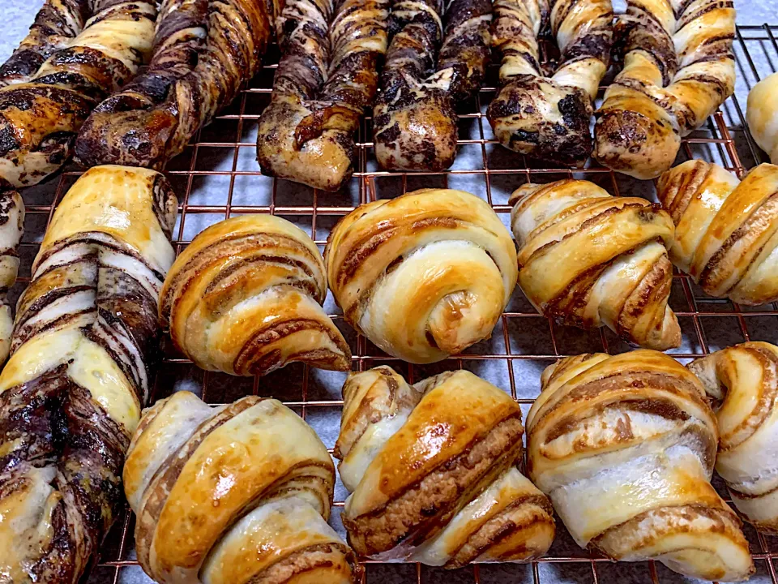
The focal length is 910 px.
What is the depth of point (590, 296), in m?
0.335
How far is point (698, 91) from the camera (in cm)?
39.7
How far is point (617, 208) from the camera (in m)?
0.333
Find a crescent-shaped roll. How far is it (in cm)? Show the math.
Pixel: (437, 472)
Edges: (343, 391), (537, 556)
Apparent size = √((537 − 343)² + (556 − 391)²) = 255 px
Actual size ≈ 8.0 cm
Distance from the camera = focal length × actual size ÷ apparent size = 910 × 8.0 ÷ 255 = 28.5 cm
